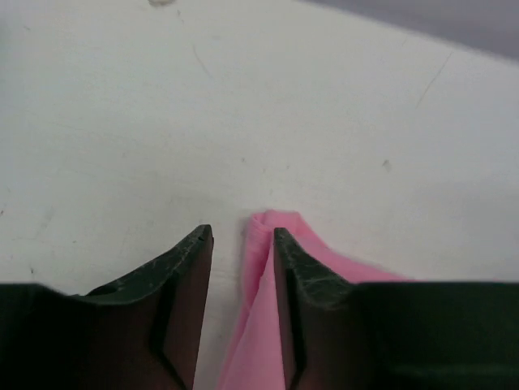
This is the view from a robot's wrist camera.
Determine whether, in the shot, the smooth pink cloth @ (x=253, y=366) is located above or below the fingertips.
below
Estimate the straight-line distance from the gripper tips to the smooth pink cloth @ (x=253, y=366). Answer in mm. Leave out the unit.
95
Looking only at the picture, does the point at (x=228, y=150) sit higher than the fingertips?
yes
